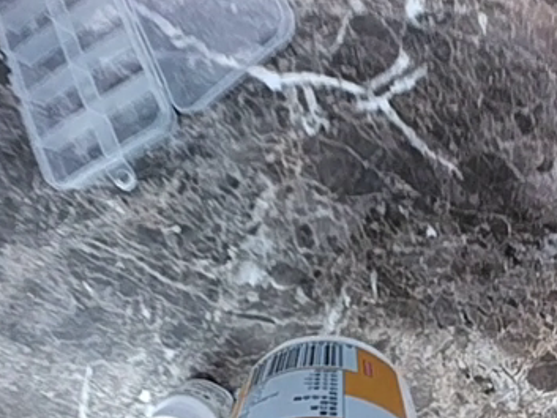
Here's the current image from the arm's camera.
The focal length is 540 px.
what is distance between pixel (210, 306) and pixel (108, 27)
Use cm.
Close to 14.3cm.
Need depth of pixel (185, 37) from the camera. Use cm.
Somewhere near 23.9cm.
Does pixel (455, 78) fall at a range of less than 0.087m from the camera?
Nope.
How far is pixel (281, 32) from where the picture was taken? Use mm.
I'd say 231mm.
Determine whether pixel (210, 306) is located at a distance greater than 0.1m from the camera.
Yep.
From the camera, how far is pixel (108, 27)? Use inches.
Looks like 9.7in.
